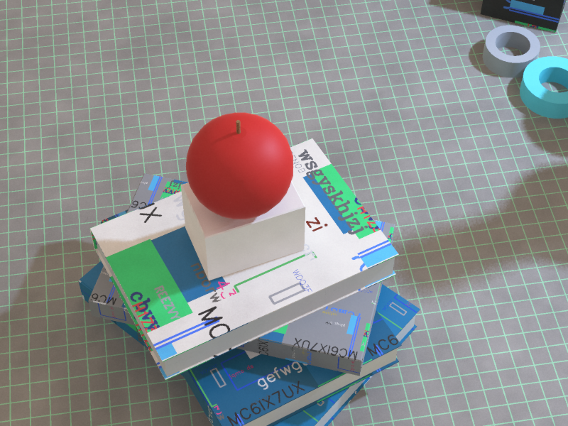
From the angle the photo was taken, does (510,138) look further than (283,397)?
Yes

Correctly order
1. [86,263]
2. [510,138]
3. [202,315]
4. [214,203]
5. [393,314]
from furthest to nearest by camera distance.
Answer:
1. [510,138]
2. [86,263]
3. [393,314]
4. [202,315]
5. [214,203]

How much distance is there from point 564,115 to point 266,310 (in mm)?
384

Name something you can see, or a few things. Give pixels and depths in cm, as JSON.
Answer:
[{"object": "book", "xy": [248, 297], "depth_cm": 75.8}]

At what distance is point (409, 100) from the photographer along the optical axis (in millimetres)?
1003

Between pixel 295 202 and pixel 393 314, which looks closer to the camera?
pixel 295 202

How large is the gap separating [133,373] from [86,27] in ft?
1.258

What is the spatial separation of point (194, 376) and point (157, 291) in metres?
0.066

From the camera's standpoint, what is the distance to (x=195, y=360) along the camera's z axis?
750mm

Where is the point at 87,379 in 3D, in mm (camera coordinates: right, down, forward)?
(-146, 124, 826)

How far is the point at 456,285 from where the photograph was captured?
0.879 meters

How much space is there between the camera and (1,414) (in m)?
0.808

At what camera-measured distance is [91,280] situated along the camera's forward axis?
0.850 metres

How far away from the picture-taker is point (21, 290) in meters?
0.874

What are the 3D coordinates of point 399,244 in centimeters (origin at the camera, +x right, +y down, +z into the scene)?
(9.4, 2.6, 90.3)

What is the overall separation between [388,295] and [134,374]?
19.9 cm

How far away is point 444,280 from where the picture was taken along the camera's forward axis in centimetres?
88.2

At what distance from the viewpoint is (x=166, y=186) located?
0.850 metres
